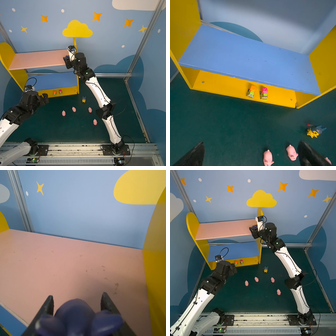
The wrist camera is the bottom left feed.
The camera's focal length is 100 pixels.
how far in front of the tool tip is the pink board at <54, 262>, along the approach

About 0.101 metres.

